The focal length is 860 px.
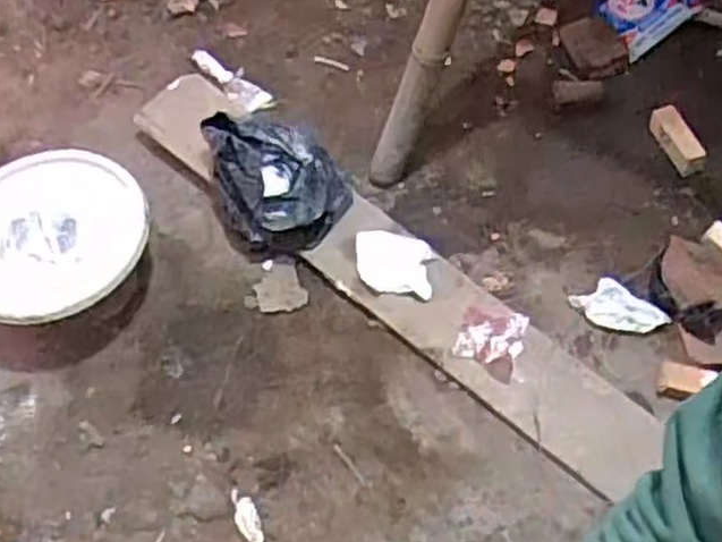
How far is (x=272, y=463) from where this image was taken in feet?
4.41

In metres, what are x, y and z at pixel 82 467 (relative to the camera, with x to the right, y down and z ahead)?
(-0.416, 0.293, 1.361)

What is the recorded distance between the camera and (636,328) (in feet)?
4.54

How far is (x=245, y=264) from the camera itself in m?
1.50

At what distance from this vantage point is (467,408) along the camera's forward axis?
1351mm

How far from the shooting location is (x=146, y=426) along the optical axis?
1.39 m

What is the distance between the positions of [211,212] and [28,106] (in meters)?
0.45

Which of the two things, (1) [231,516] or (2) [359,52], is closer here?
(1) [231,516]

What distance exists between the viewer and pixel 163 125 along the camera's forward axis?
5.265 ft

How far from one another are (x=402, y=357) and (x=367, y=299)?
112 millimetres

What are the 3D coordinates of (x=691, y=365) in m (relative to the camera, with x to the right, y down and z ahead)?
(0.529, 0.152, 1.341)

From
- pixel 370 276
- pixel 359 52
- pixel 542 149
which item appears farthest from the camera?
pixel 359 52

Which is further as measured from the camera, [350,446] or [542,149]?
[542,149]

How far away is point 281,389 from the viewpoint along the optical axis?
140.8cm

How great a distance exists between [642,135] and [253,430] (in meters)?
0.87

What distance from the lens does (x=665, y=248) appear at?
4.695 feet

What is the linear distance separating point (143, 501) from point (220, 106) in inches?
27.76

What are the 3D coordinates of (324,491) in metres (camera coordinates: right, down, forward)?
(-0.052, 0.329, 1.321)

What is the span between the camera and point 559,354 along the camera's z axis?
1.37m

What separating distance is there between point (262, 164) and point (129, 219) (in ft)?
0.83

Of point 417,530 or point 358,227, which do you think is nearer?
point 417,530

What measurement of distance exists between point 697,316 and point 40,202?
1.06 metres

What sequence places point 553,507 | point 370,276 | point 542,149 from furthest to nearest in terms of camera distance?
point 542,149 → point 370,276 → point 553,507
